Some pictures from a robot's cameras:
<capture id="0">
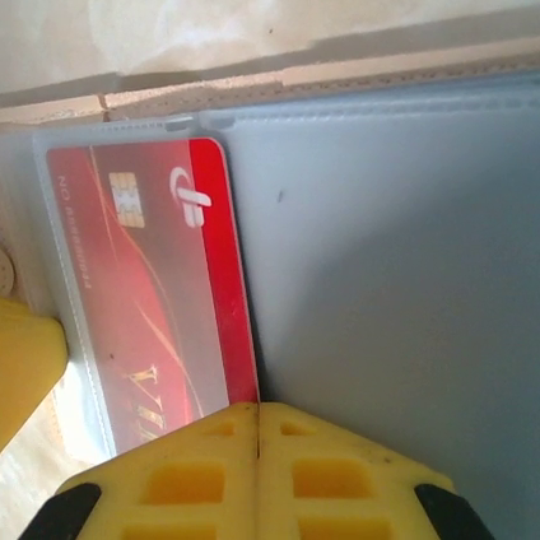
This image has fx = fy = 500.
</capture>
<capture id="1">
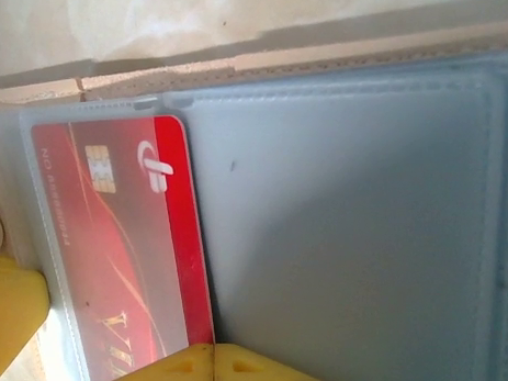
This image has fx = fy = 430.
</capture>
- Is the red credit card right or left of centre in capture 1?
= left
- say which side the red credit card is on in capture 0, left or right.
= left
